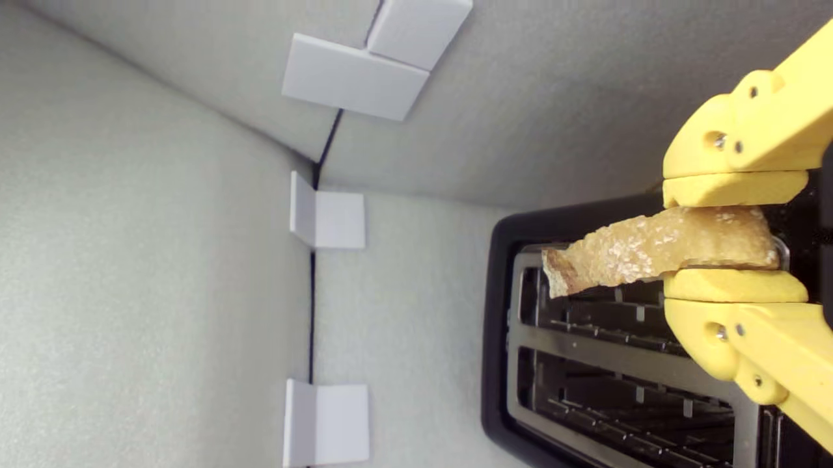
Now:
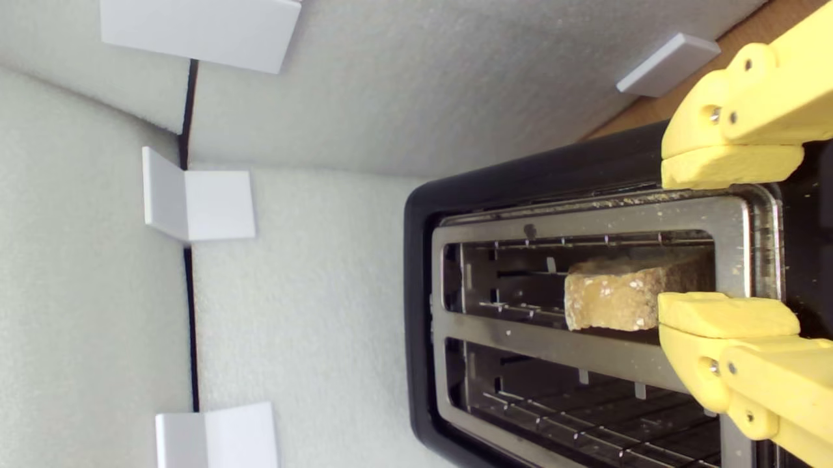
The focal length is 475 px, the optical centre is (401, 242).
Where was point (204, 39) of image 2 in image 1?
[351, 96]
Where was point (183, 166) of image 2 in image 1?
[315, 187]
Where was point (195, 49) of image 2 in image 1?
[345, 101]
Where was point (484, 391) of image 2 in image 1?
[549, 397]
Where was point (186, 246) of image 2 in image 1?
[312, 251]
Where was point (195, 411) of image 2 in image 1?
[310, 383]
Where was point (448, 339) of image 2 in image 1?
[520, 348]
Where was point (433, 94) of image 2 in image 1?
[524, 141]
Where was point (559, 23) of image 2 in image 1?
[641, 89]
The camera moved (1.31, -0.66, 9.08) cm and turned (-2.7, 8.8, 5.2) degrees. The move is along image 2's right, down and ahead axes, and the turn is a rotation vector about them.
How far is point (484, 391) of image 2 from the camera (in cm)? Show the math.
Same point in image 1: (549, 397)
Lens distortion: small
Corrected for the turn = (549, 397) rotated by (2.7, -8.8, -5.2) degrees = (482, 357)
Shift in y = 357 - 391 = -34 px
Pixels from centre = 357 - 242 = 115 px
Depth = (focal length * move down - pixels from centre * move ahead) / shift = (475 * (-0.66) - 115 * 9.08) / (-34) = (-313.5 - 1044.2) / (-34) = -1357.7 / (-34) = 39.9 cm
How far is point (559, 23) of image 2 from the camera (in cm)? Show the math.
Same point in image 1: (641, 89)
Lens distortion: small
Corrected for the turn = (641, 89) rotated by (2.7, -8.8, -5.2) degrees = (544, 57)
Shift in y = 57 - 23 = 34 px
Pixels from centre = 57 - 242 = -185 px
Depth = (focal length * move down - pixels from centre * move ahead) / shift = (475 * (-0.66) - (-185) * 9.08) / 34 = (-313.5 - (-1679.8)) / 34 = 1366.3 / 34 = 40.2 cm
